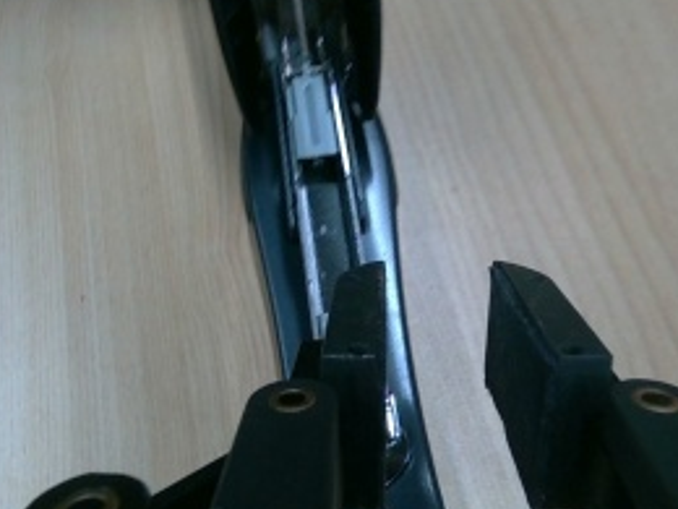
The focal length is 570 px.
what depth is point [217, 403] at
Use centimetres.
18.3 cm
What distance is point [488, 251] from the camera at? Use centimetres.
19.9 cm
Please report the distance between the lens and point [183, 277]. Use centimetres.
20.0 cm
Point [217, 403] is how far from point [494, 116]? Use centimetres.
14.8 cm
